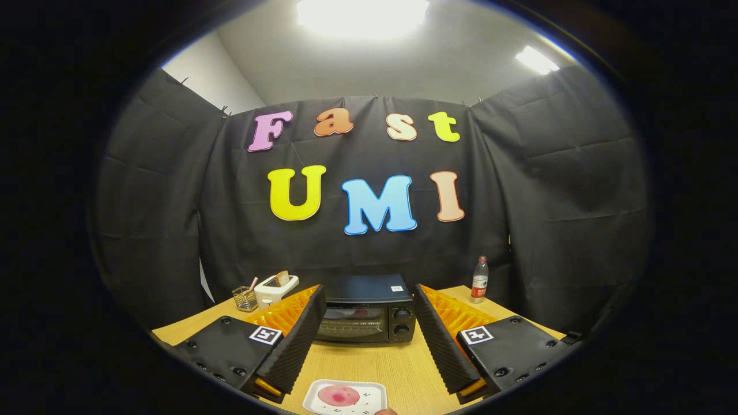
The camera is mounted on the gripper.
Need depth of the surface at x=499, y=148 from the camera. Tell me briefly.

Estimated at 86.7 cm.

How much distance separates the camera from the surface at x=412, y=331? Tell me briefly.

That's 36.1 cm.

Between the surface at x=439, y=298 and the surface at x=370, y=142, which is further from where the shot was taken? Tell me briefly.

The surface at x=370, y=142 is the farther one.

